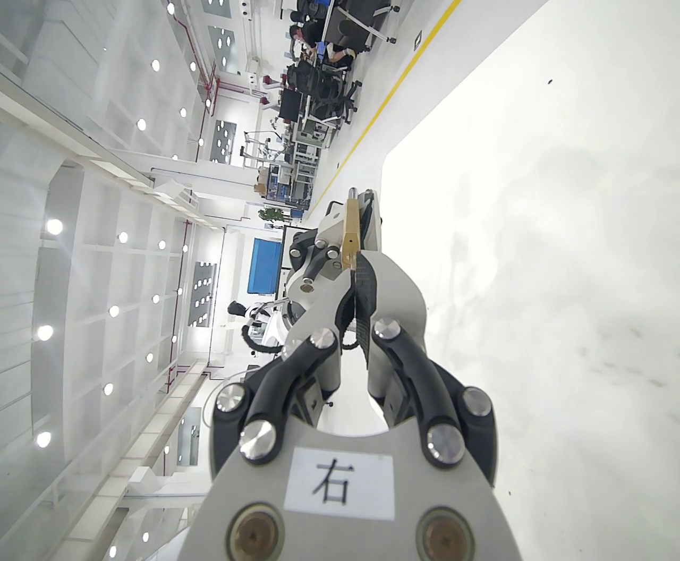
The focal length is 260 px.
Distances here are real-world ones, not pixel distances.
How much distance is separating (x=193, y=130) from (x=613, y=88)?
689.6cm

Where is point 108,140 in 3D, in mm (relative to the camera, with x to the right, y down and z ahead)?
(-3214, -1661, 3176)

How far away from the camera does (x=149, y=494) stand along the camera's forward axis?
3.564 m

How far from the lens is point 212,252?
19.275 ft

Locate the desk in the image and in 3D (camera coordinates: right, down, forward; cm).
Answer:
(559, 212), at (19.1, -4.5, 22.0)

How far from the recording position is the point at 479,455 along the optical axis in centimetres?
6.1

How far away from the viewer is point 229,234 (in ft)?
19.565

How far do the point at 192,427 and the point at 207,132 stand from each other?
6.589 metres

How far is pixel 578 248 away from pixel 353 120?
4.117m

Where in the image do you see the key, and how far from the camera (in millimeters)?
(350, 283), 115 millimeters

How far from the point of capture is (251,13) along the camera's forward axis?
4.386m

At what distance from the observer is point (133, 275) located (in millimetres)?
4302

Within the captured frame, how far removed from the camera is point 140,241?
14.427 ft

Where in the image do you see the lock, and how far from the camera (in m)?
(350,228), 0.162 m

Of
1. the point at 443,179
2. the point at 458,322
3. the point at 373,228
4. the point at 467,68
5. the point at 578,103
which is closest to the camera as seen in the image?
the point at 373,228

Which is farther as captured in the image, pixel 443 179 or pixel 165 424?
pixel 165 424

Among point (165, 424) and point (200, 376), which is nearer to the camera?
point (165, 424)

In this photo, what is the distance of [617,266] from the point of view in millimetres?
175

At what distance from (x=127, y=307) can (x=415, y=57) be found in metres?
5.488

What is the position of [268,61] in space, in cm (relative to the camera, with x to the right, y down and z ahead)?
(-168.3, -446.9, 542.8)
